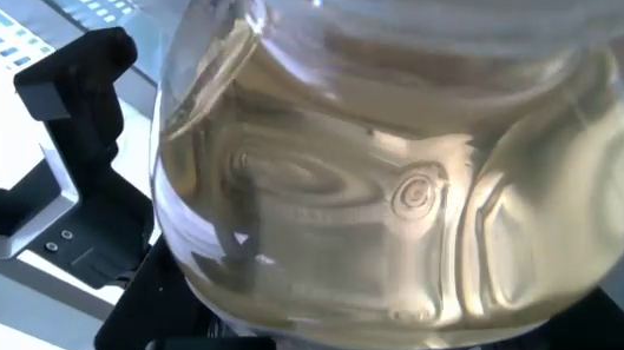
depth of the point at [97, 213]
30.7 cm

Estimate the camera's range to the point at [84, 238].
31.1 cm

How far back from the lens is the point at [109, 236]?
31.6 cm

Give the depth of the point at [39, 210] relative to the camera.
29.7 cm

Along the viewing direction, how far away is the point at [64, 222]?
29.8 cm

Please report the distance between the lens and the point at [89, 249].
31.7 cm

